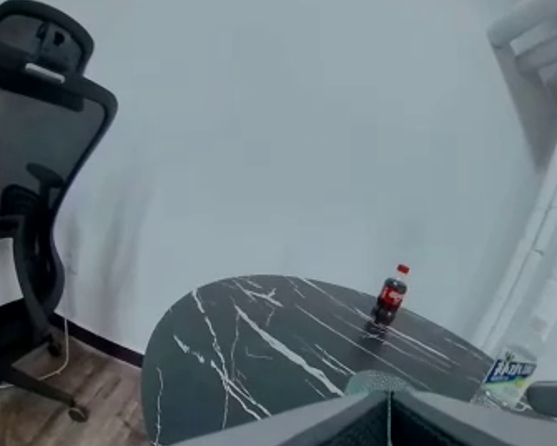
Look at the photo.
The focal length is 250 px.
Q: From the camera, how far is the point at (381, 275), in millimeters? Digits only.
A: 914
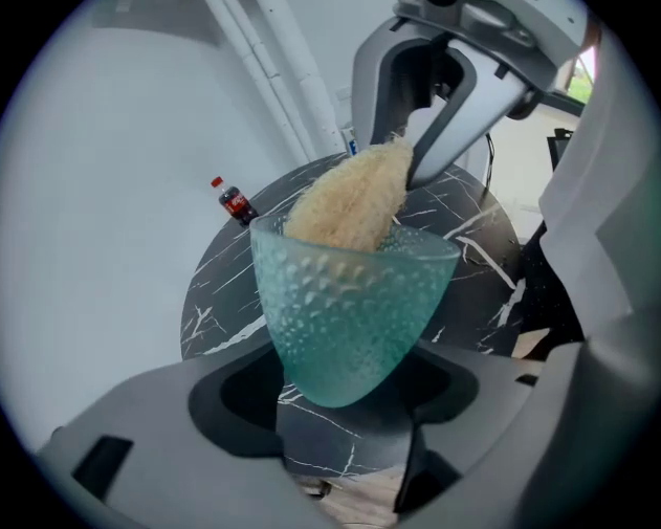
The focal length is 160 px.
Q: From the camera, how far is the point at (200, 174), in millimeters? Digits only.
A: 520
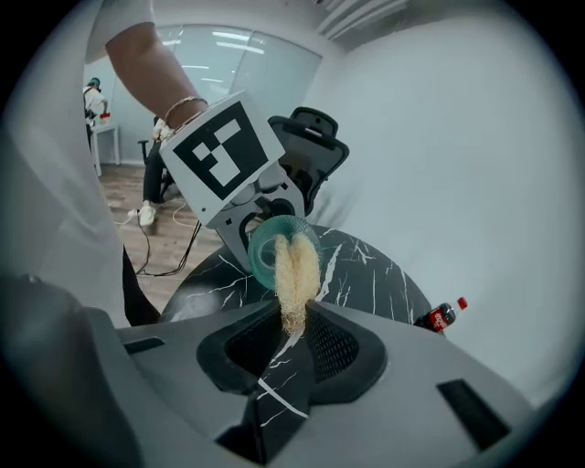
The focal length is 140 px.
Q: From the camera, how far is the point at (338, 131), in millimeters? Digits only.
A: 1265
